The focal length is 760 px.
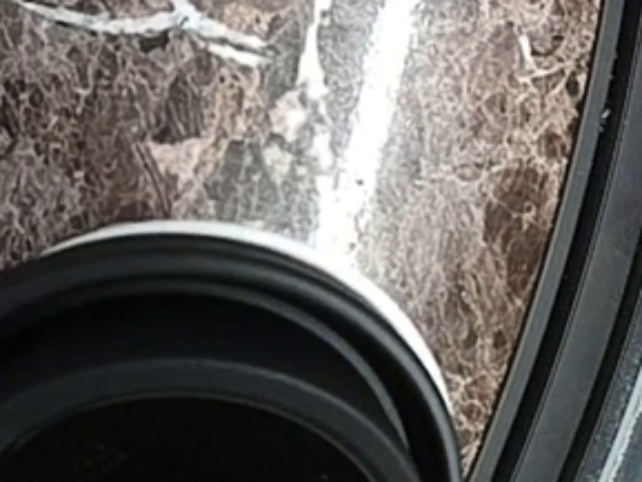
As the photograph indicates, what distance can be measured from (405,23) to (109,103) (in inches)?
3.62

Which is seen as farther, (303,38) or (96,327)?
(303,38)

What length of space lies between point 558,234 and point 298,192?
9.3 centimetres

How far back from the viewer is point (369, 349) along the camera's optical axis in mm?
100

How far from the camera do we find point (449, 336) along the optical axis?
24.5cm

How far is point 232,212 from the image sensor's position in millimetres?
218

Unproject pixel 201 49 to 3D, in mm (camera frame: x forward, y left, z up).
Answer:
(209, 33, 54)

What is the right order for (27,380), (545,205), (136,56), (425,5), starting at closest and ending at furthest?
(27,380) → (136,56) → (425,5) → (545,205)

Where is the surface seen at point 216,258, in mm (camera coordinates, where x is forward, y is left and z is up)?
(95, 13, -2)

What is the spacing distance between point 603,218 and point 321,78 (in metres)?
0.11

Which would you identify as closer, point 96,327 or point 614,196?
point 96,327

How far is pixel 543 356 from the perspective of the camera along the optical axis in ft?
0.84

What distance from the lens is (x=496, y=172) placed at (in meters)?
0.24

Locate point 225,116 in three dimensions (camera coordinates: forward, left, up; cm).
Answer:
(21.4, 2.7, 3.5)

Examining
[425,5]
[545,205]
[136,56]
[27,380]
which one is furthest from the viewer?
[545,205]

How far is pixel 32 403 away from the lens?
78 millimetres

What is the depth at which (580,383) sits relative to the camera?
264 mm

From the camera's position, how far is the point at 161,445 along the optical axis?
8.6 cm

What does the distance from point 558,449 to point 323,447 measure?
0.671ft

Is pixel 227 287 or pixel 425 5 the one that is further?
pixel 425 5

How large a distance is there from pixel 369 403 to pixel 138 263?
0.109ft

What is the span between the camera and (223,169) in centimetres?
21.6

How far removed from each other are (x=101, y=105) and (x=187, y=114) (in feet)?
0.08
